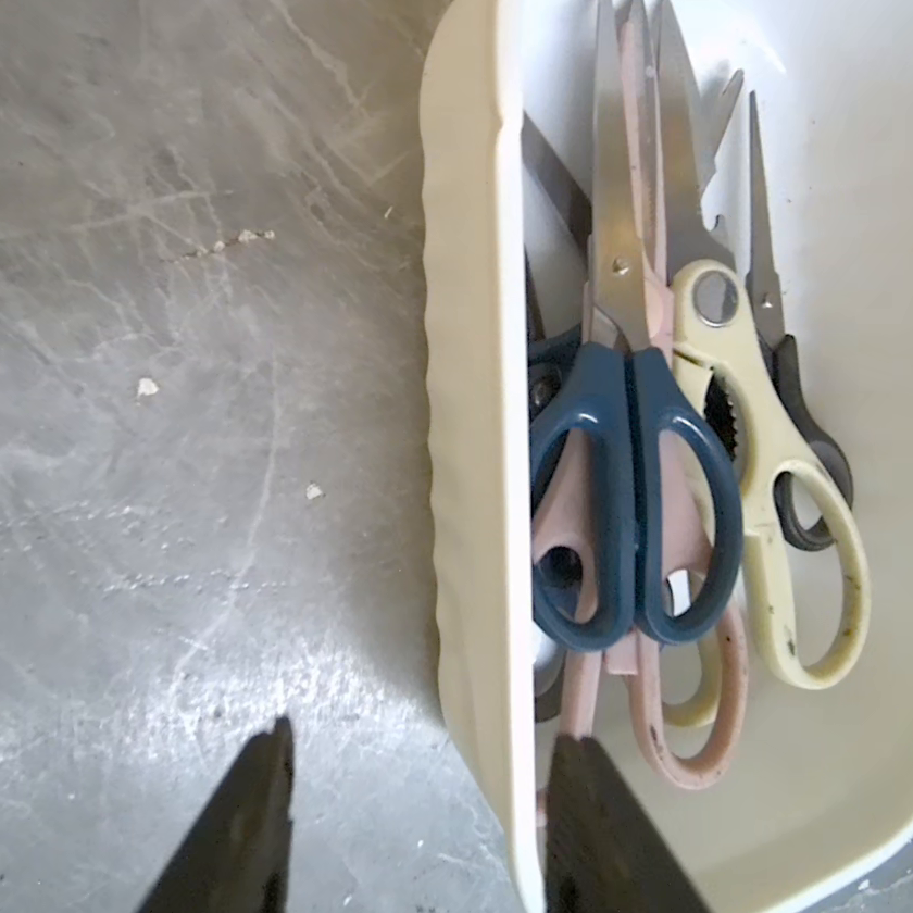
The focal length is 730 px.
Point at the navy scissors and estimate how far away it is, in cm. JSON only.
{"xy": [618, 400], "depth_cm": 18.3}
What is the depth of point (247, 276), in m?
0.18
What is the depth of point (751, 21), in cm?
22.0
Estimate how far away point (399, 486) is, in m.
0.20
